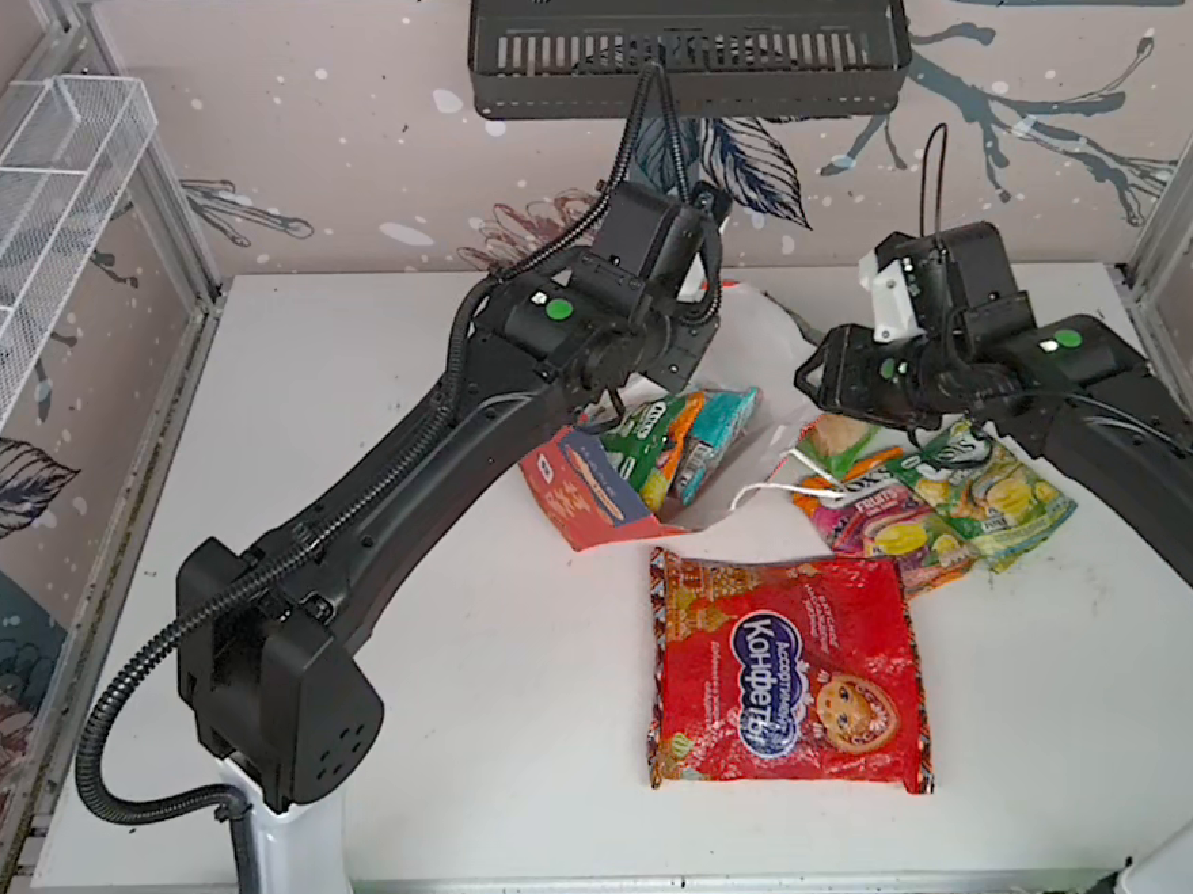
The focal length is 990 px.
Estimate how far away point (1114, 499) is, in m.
0.55
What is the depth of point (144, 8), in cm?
100.0
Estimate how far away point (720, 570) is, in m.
0.94
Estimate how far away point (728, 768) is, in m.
0.83
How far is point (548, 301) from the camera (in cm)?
57.6
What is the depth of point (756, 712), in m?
0.83
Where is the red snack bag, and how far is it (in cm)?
(796, 668), 85.3 cm
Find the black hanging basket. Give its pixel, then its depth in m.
(529, 53), 0.954 m
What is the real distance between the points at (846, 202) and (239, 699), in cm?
91.6
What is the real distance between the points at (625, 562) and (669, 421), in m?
0.16
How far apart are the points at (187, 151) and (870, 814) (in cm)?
98.3
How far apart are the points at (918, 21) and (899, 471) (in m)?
0.47
